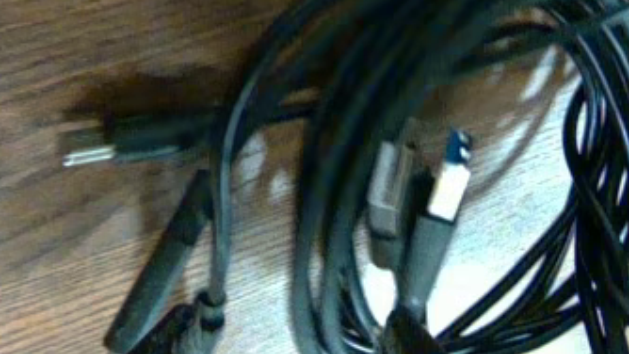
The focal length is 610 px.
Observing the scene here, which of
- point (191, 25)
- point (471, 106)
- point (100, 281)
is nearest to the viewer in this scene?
point (191, 25)

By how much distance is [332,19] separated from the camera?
0.118 meters

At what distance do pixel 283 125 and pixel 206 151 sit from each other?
17 mm

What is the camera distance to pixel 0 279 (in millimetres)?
113

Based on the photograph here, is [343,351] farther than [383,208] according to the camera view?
Yes

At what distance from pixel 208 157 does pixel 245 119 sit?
0.035ft

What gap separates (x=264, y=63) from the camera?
114 millimetres

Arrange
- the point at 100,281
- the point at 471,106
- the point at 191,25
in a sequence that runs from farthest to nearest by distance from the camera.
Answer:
the point at 471,106
the point at 100,281
the point at 191,25

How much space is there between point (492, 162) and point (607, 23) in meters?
0.047

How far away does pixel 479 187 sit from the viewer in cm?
17.3

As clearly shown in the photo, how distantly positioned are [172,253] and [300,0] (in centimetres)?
5.5

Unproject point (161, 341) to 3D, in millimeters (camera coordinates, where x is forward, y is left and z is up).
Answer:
(80, 20, -21)

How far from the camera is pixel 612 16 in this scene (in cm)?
14.4

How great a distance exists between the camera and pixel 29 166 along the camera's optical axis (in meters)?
0.103

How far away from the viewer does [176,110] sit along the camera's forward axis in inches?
4.40

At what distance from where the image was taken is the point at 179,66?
0.353 feet

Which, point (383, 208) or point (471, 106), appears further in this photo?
point (471, 106)

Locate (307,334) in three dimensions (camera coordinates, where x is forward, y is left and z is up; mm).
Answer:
(150, 2, -37)

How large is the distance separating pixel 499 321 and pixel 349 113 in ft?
0.297

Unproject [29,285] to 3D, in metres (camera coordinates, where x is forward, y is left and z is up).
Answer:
(0.116, 0.054, -0.020)

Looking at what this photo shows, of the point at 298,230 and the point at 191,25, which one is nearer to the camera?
the point at 191,25

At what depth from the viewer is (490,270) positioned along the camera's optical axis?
20.1 centimetres
